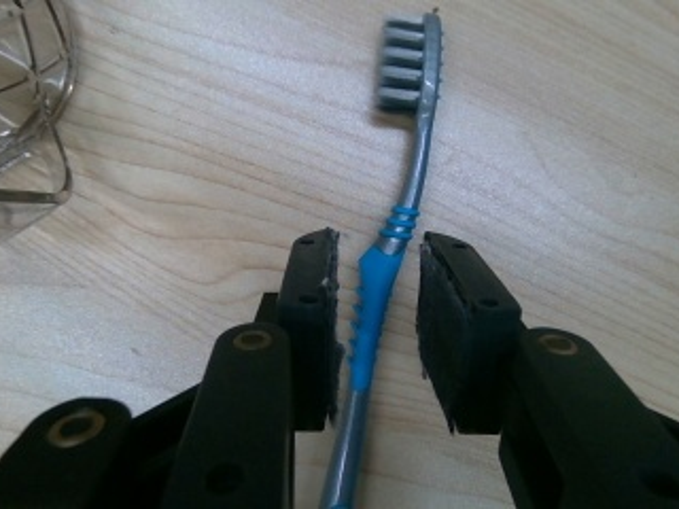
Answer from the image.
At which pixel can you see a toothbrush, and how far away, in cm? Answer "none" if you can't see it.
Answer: (x=391, y=264), 12.0 cm
